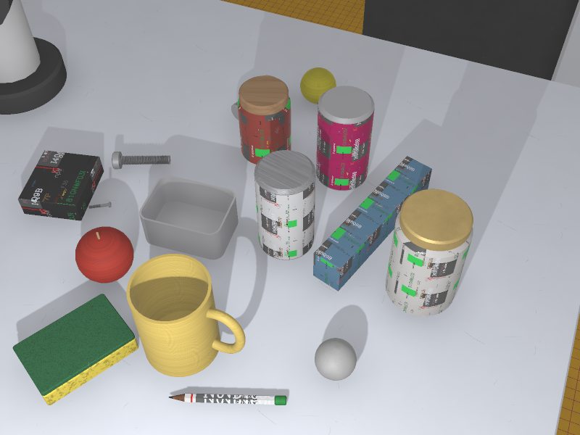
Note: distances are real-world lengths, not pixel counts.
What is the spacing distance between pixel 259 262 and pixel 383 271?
144 mm

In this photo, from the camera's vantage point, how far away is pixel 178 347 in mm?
688

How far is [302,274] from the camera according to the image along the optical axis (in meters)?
0.815

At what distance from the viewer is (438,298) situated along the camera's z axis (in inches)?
29.37

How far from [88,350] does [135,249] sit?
6.09 inches

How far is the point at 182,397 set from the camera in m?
0.710

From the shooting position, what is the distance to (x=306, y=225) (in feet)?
2.589

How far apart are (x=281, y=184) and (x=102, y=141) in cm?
33.6

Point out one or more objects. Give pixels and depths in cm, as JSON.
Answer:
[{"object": "jar", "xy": [264, 117], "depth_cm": 85.9}, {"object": "pencil", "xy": [231, 399], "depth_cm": 70.8}]

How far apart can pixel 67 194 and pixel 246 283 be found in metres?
0.248

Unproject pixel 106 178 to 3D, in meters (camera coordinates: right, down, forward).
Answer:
(-0.238, -0.050, 0.915)

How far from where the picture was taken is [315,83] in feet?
3.169

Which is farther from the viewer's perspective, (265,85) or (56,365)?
(265,85)

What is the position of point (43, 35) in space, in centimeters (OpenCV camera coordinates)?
(-38.9, -28.7, 111.4)

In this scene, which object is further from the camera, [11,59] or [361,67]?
[361,67]

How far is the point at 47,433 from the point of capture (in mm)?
695

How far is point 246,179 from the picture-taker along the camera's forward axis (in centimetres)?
91.2

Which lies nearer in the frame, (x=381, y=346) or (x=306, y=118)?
(x=381, y=346)
